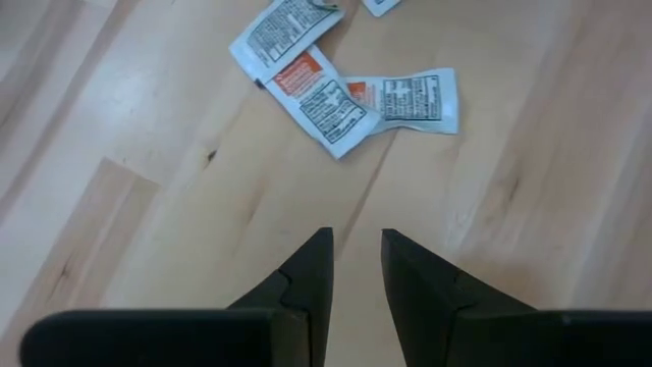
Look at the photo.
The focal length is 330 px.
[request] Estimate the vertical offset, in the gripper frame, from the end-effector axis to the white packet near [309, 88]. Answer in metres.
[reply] up by 0.043 metres
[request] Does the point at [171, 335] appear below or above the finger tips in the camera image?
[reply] below
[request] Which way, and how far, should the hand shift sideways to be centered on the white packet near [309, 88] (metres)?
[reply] left by 0.019 metres
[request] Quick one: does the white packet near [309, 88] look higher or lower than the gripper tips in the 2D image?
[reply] higher
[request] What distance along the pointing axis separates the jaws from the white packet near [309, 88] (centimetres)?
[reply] 6.4 centimetres
